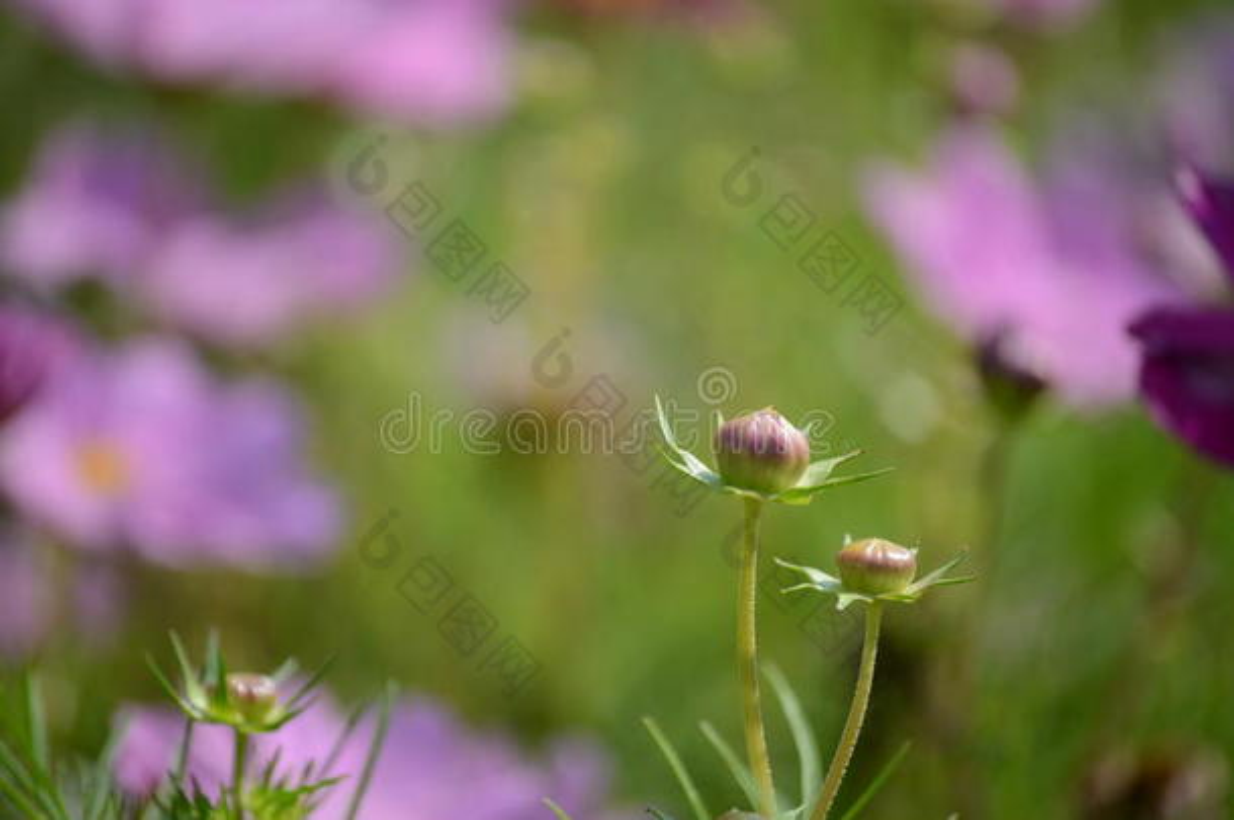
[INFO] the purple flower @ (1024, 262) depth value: 53.5 centimeters
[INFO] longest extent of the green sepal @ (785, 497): 2.3 centimeters
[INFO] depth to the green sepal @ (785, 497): 29.1 centimeters
